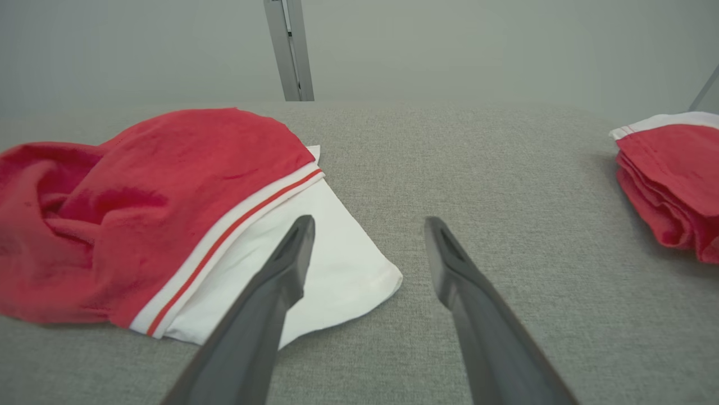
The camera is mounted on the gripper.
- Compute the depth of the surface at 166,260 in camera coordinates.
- 15.6 centimeters
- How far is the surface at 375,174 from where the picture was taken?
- 25.2 centimeters
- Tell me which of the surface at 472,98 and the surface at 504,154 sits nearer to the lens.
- The surface at 504,154
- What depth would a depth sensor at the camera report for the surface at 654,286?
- 16.6 centimeters
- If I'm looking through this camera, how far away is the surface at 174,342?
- 15.6 centimeters
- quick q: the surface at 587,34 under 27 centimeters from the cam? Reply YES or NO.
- NO
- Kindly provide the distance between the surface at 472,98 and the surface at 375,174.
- 52.2 centimeters
